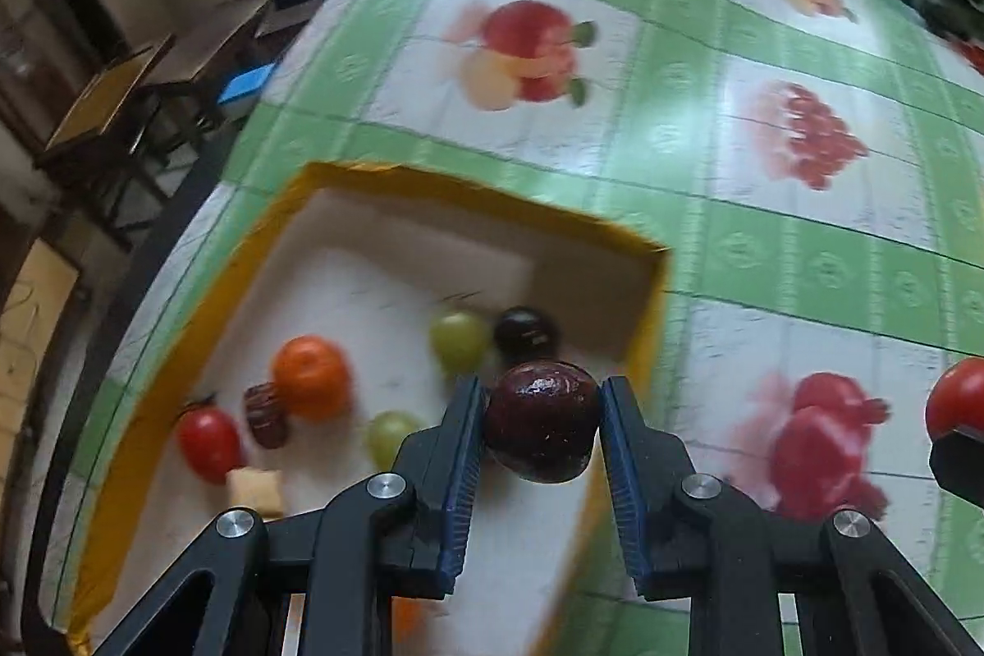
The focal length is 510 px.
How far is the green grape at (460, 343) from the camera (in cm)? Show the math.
Physical size ≈ 2.4 cm
Edges: (430, 343), (489, 343)
Size in pixels = 489 - 430 = 59 px
Distance from the camera = focal length · physical size / size in pixels = 510 · 2.4 / 59 = 20.7 cm
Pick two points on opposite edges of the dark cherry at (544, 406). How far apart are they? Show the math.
Physical size ≈ 2.9 cm
Edges: (526, 478), (556, 360)
Size in pixels = √((556 - 526)² + (478 - 360)²) = 122 px
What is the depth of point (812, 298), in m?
0.22
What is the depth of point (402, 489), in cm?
7.7
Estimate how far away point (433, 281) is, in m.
0.23
